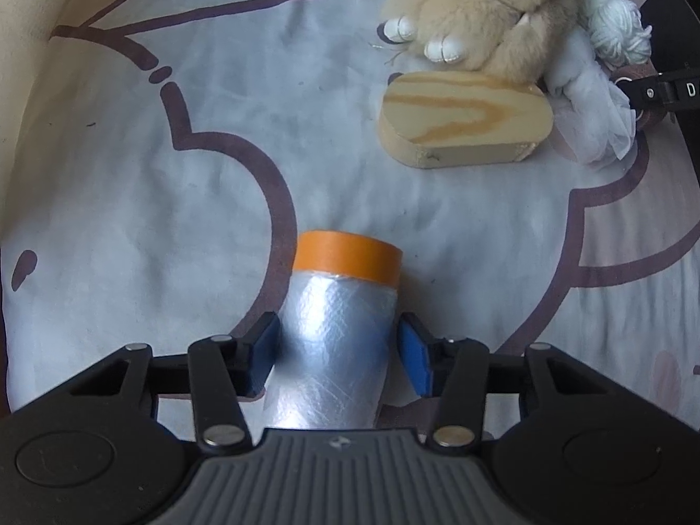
How long is the orange-capped plastic roll at x=346, y=254 please?
Best guess, 3.8 cm.

In the real world, how wide is the orange-capped plastic roll at x=346, y=254?
Maybe 1.4 cm.

dist the wooden oval block at x=439, y=119 to the orange-capped plastic roll at x=346, y=254?
8.5 cm or so.

Need depth of the orange-capped plastic roll at x=346, y=254 from the camera.
Its depth is about 13.3 cm.

